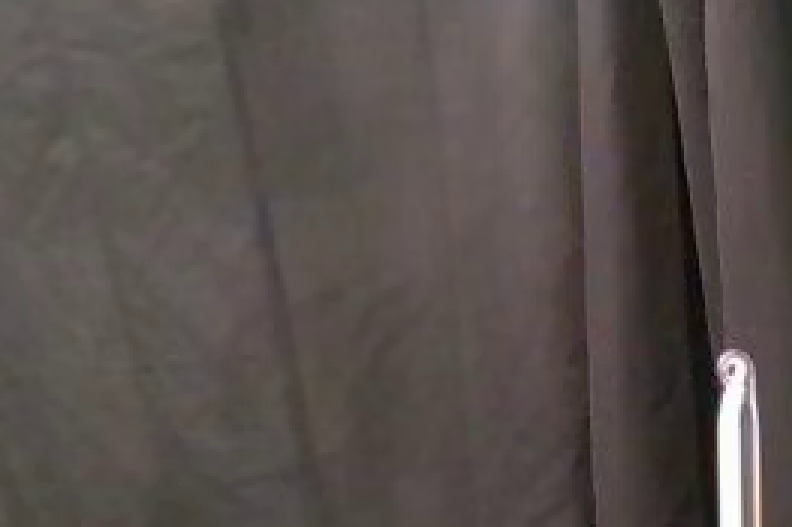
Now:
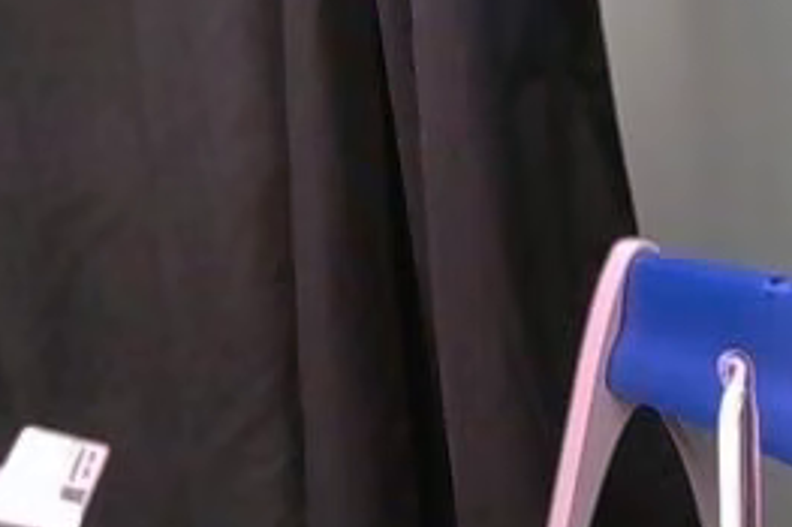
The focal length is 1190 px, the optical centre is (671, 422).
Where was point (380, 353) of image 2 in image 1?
[675, 440]
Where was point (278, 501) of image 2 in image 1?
out of view
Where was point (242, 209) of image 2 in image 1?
[538, 292]
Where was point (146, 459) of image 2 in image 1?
out of view
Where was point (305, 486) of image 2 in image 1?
out of view
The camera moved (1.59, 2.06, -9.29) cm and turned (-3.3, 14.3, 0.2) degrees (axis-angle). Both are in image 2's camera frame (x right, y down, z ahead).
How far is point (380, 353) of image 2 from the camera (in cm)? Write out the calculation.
Match in image 1: (675, 440)
Lens distortion: small
Corrected for the turn = (675, 440) rotated by (3.3, -14.3, -0.2) degrees = (372, 371)
Disparity in y = 371 - 353 = 18 px
Pixels from centre = 371 - 422 = -51 px
Depth = (focal length * move down - pixels from centre * move ahead) / disparity = (1190 * 2.06 - (-51) * (-9.29)) / 18 = (2451.4 - 473.79) / 18 = 1977.61 / 18 = 109.9 cm
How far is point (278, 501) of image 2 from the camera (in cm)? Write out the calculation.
Match in image 1: out of view, so can't triangulate
Depth by eye ≈ 117.6 cm
